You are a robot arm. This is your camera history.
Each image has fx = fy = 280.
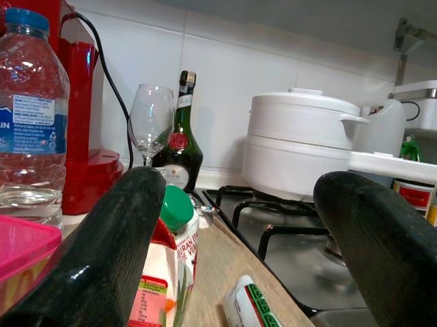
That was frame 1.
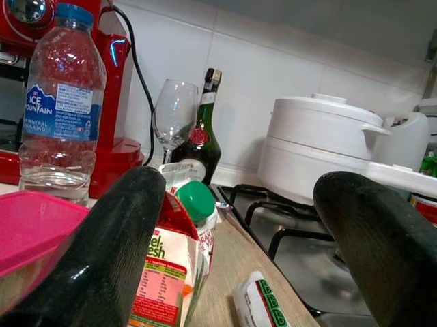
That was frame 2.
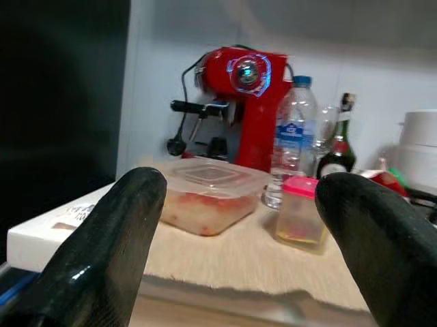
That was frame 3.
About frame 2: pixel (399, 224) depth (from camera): 0.065 meters.
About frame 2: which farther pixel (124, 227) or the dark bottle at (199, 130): The dark bottle at (199, 130).
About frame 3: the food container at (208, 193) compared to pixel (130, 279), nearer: Pixel (130, 279).
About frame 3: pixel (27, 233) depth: 0.263 meters.
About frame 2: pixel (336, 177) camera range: 0.091 meters.
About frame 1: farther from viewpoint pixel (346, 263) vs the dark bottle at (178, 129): The dark bottle at (178, 129).
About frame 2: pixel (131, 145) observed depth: 0.502 meters.
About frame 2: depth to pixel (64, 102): 0.229 meters.
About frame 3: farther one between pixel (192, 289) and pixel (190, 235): Pixel (190, 235).
